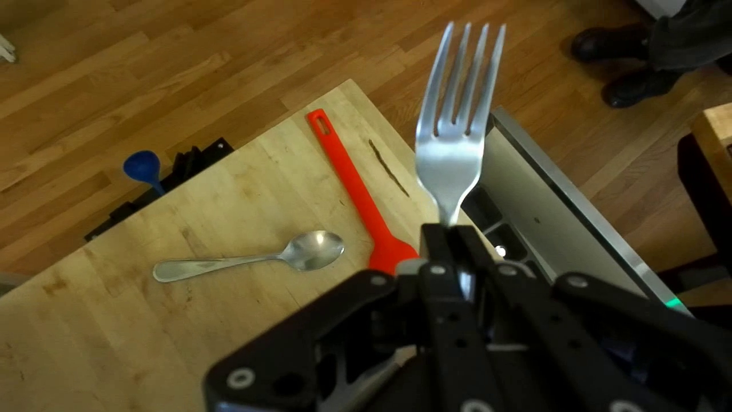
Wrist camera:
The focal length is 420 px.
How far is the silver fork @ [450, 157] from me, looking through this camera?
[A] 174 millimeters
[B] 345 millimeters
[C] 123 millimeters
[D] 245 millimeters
A
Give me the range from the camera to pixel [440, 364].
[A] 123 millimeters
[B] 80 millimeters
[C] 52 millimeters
B
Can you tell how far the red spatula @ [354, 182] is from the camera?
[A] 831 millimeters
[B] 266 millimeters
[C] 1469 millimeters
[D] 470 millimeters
D
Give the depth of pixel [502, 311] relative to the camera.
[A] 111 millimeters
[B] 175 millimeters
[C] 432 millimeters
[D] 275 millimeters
A
